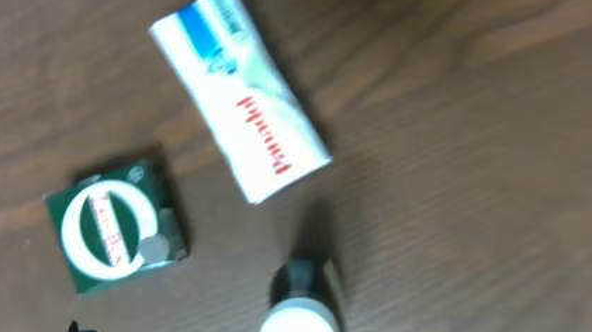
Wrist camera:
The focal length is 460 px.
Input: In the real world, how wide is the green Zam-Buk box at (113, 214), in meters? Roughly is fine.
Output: 0.07
